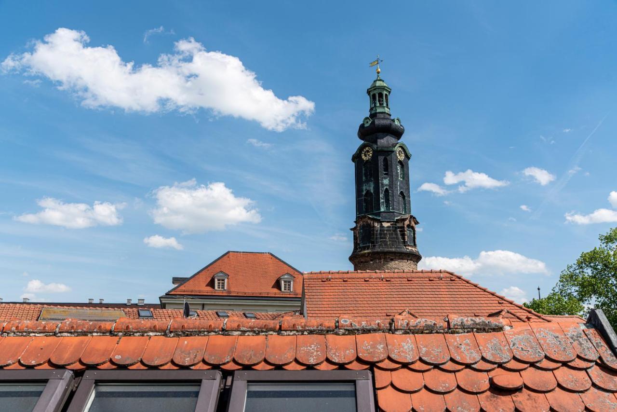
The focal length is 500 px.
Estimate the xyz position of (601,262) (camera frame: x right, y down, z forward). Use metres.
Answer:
(18.89, 3.62, 32.50)

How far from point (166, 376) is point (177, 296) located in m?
36.4

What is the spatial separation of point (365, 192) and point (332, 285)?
15.8 metres

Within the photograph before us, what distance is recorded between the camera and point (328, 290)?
17188mm

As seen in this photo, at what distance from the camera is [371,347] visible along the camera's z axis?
8.52 ft

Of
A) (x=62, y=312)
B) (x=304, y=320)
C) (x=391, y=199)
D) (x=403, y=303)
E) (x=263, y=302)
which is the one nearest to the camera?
(x=304, y=320)

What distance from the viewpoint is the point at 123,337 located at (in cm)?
267

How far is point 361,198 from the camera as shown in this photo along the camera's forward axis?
3250 cm

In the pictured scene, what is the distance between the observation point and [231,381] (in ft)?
7.98

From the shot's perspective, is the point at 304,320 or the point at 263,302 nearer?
the point at 304,320

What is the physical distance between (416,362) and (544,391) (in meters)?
0.60

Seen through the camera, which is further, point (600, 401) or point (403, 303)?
point (403, 303)

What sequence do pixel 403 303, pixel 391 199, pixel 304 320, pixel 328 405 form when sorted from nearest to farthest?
pixel 328 405
pixel 304 320
pixel 403 303
pixel 391 199

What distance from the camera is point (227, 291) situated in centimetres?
3931

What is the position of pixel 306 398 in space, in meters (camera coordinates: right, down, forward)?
(-0.01, 0.90, 2.37)

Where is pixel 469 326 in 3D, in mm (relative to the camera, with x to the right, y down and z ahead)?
(877, 654, 2746)

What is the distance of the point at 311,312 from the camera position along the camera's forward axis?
53.5 feet

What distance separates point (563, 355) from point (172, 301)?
121 feet

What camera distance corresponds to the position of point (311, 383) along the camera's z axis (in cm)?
242

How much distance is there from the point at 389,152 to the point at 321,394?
31.0 m

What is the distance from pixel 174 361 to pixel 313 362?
689 mm

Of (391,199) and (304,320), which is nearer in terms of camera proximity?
(304,320)

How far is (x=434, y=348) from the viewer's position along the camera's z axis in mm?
2613
